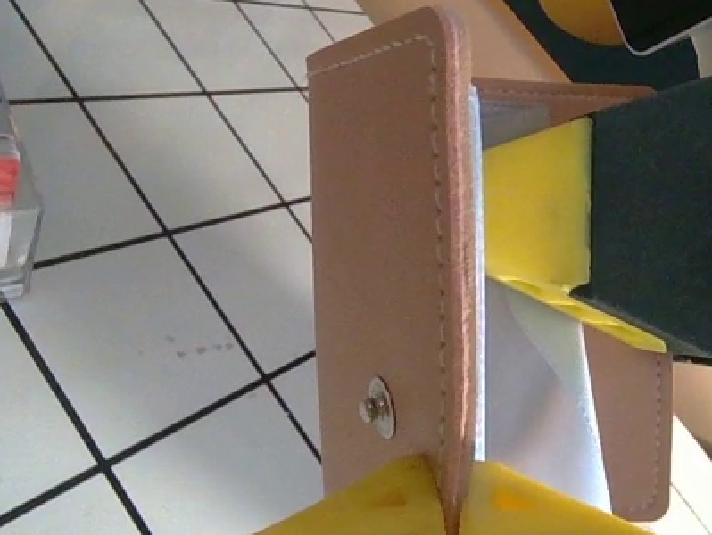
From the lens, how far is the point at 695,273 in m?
0.133

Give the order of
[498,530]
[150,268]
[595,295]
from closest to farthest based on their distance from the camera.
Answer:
[498,530] → [595,295] → [150,268]

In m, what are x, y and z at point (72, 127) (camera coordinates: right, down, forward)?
(-0.159, -0.080, 0.414)

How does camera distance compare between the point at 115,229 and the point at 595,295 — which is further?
the point at 115,229

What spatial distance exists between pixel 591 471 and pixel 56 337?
26.9 centimetres

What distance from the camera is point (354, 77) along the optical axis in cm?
9.2

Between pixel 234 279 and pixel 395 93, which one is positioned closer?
pixel 395 93

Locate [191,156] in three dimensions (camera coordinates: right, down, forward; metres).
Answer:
(-0.103, -0.071, 0.459)

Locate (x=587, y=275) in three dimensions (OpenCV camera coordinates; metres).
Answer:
(0.045, 0.002, 0.133)

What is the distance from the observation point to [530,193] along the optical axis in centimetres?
13.4

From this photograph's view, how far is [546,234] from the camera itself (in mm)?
132

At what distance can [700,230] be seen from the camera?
13.3 cm

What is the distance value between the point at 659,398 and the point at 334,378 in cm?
9.3

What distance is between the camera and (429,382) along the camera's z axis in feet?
0.279

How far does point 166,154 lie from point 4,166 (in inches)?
5.81

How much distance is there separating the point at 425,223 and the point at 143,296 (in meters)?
0.317

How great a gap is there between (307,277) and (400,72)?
1.240 ft

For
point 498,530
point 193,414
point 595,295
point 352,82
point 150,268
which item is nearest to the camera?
point 498,530

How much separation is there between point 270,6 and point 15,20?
0.826ft

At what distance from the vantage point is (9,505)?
0.285 metres

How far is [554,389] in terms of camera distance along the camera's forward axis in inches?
5.44

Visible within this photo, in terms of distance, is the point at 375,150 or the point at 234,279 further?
the point at 234,279

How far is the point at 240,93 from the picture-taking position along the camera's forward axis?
530mm
